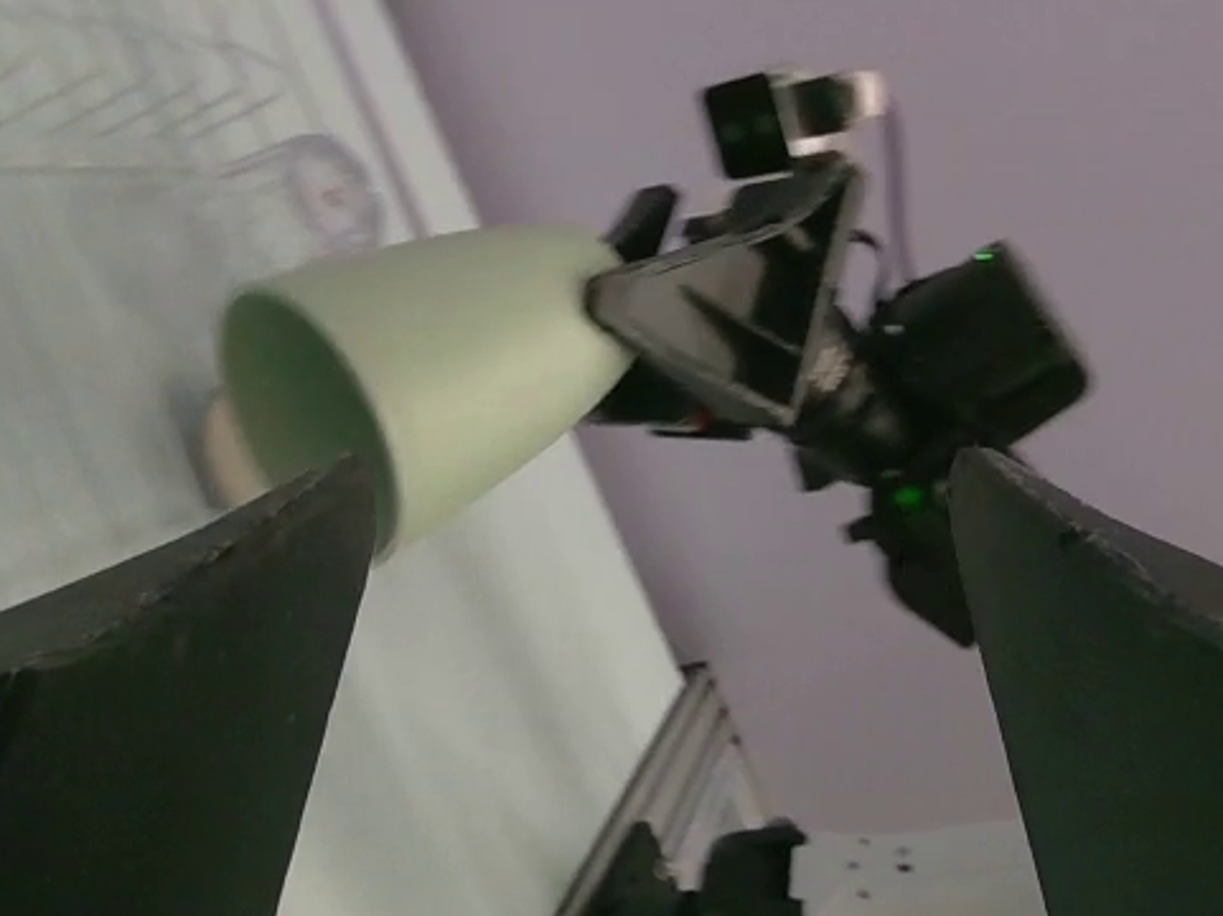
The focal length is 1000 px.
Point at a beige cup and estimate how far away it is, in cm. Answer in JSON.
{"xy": [443, 357], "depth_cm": 23.9}
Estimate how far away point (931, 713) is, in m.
0.874
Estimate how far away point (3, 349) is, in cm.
41.8
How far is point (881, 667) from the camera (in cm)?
87.9
